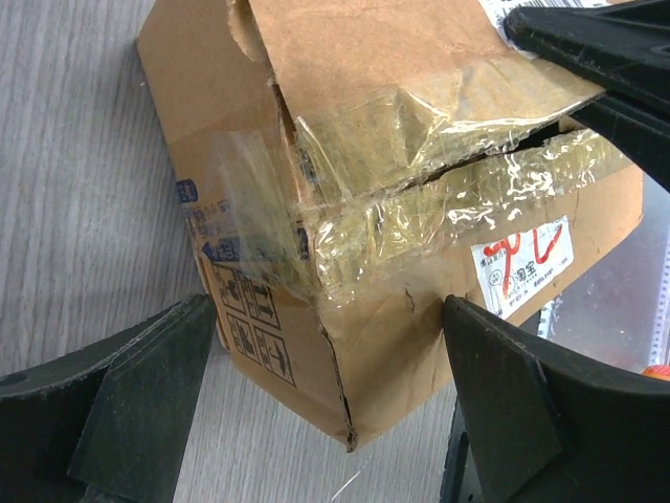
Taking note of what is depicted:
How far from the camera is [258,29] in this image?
9.5 centimetres

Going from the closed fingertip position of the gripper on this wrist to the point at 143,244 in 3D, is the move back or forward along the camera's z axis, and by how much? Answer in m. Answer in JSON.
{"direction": "forward", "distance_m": 0.019}

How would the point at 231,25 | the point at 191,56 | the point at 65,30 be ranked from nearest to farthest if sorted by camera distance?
the point at 231,25, the point at 191,56, the point at 65,30

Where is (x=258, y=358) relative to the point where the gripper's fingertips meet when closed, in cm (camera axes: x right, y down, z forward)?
(-2.7, 2.3, 1.1)

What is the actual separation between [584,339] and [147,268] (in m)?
0.453

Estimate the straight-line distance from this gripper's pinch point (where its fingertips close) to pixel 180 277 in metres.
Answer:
0.071

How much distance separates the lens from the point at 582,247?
0.208 metres

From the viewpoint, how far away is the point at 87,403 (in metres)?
0.072

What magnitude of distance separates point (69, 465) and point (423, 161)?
0.094 metres

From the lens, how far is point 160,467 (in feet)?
0.337

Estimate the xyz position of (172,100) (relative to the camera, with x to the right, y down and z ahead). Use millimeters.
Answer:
(-59, -55, 147)

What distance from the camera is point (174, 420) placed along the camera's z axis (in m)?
0.111

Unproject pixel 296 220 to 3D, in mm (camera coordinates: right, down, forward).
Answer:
(-10, -8, 105)

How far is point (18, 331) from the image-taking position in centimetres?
14.5

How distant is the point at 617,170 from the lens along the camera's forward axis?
0.222 m

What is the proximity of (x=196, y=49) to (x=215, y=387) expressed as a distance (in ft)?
0.473

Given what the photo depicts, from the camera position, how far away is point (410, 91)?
0.101 metres

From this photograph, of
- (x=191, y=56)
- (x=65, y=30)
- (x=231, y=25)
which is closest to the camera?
(x=231, y=25)

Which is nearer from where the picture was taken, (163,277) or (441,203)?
(441,203)

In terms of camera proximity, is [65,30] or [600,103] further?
[65,30]

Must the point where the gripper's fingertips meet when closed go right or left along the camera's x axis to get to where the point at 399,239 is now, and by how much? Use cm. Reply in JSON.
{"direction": "right", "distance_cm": 2.3}

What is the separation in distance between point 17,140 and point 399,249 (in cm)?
13.6

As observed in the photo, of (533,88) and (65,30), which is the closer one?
(533,88)

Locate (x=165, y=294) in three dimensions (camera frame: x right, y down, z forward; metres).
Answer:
(-0.073, 0.018, 0.176)

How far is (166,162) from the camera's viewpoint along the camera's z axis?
0.171 meters

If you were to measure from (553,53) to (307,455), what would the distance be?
0.220 meters

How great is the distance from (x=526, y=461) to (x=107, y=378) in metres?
0.086
